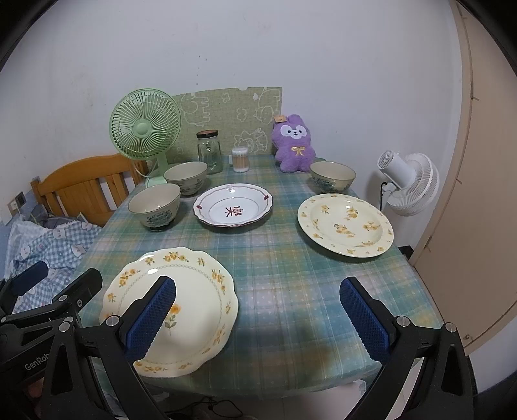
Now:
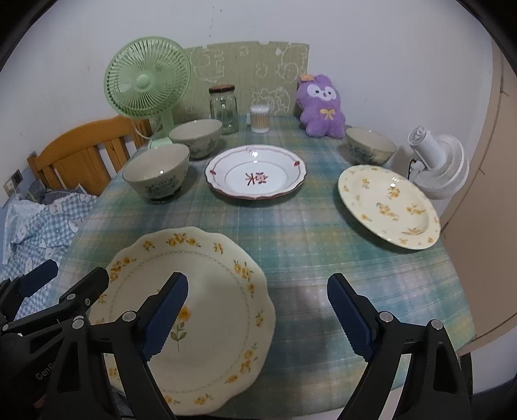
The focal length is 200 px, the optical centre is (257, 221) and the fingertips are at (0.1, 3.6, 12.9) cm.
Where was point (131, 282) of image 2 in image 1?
[136, 287]
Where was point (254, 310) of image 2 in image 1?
[225, 303]
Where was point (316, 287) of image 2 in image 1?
[275, 290]
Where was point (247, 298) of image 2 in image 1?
[220, 295]
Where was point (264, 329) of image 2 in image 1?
[230, 315]
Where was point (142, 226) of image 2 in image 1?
[144, 248]
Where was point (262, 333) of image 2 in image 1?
[229, 317]
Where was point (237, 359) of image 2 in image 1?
[212, 336]
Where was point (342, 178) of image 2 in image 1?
[303, 206]
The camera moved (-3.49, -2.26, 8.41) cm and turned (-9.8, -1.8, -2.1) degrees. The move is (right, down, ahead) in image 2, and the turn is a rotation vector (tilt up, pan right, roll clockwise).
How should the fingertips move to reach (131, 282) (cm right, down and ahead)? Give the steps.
Same point in image 1: (136, 287)
Lens distortion: too large to triangulate
Depth by eye ≈ 20.4 cm
Right of the camera ≈ -15.7 cm
Down from the camera ≈ 7.6 cm
Offset = (right, down, depth) - fingertips = (-15.7, 7.6, 20.4) - (0.1, 3.6, 12.9) = (-15.8, 4.0, 7.5) cm
Would the fingertips close on that exact spot? no
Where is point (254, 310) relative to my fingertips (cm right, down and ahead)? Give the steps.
Same point in image 1: (225, 303)
Lens distortion: small
Without the rotation = (225, 303) rotated by (9.8, 1.8, 2.1) degrees = (231, 264)
Shift in y = 264 - 310 = -46 px
Pixels from centre = 264 - 221 = 43 px
Depth = (focal length * move down - pixels from centre * move ahead) / shift = (200 * (-2.26) - 43 * 8.41) / (-46) = (-452 - 361.63) / (-46) = -813.63 / (-46) = 17.7 cm
Right of the camera ≈ -0.2 cm
Down from the camera ≈ 8.5 cm
Offset = (right, down, depth) - fingertips = (-0.2, 8.5, 17.7) - (0.1, 3.6, 12.9) = (-0.3, 4.9, 4.8) cm
Would the fingertips close on that exact spot? no
